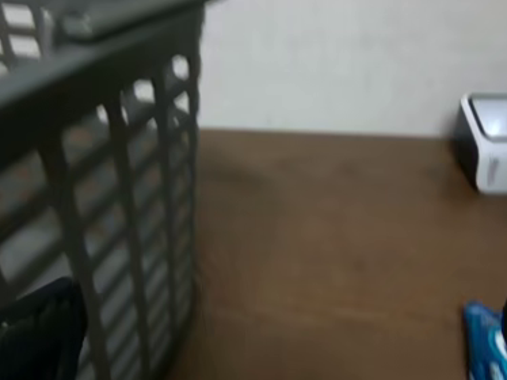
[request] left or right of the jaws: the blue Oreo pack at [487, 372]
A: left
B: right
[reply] B
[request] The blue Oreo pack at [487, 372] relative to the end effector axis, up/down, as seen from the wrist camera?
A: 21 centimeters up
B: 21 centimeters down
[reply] B
